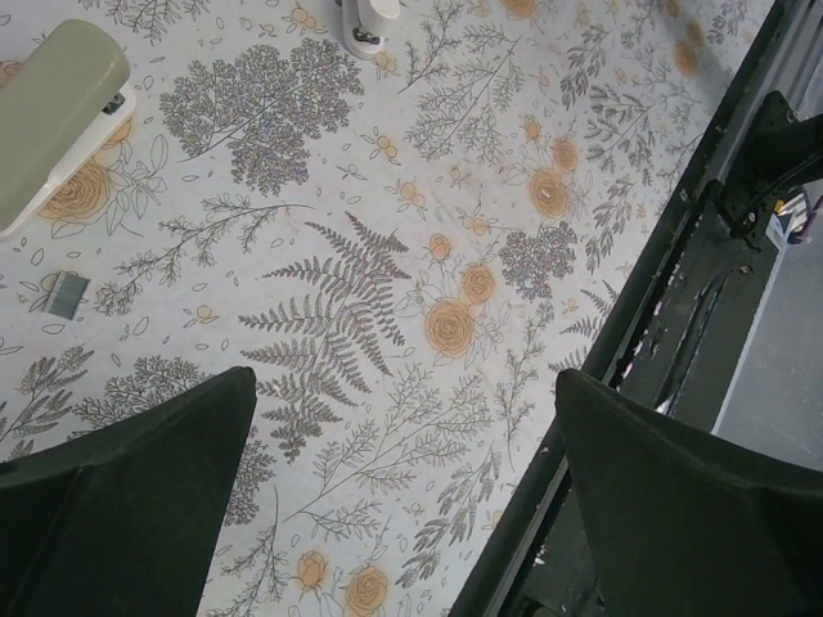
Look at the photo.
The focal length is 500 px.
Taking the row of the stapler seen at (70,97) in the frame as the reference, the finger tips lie below it.
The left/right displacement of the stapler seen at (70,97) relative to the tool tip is 15 cm left.
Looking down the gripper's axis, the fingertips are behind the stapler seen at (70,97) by 13 cm.
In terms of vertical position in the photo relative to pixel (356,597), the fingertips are further up.
